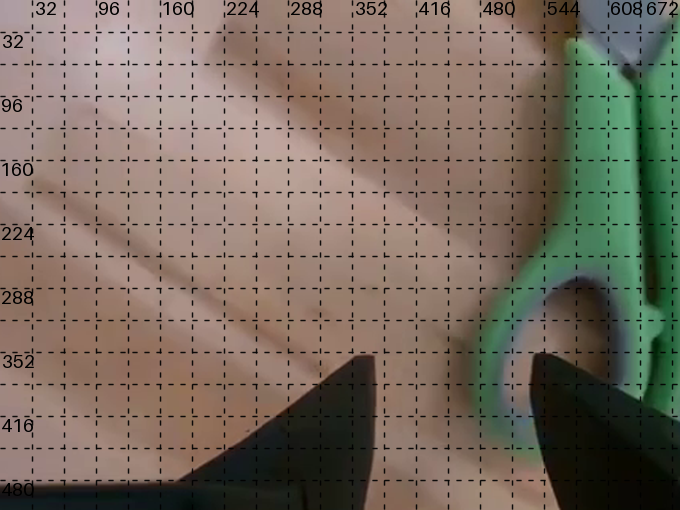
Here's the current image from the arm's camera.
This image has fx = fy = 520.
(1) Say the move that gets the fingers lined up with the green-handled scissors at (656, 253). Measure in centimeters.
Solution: right by 4, then up by 2
